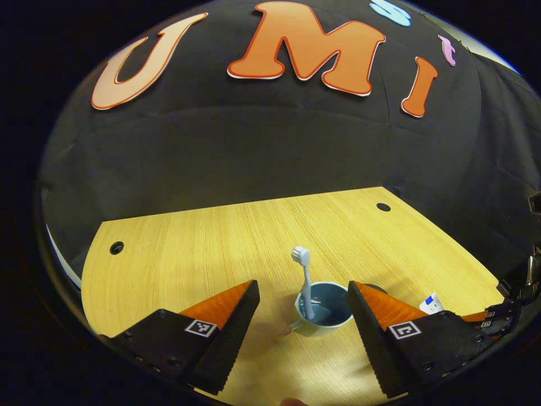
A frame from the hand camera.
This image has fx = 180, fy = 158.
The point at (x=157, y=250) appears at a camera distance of thirty-seven centimetres.
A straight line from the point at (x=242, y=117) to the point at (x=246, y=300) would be thirty-nine centimetres long.
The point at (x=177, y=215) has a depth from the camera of forty-eight centimetres.
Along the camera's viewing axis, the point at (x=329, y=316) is twenty-four centimetres out.
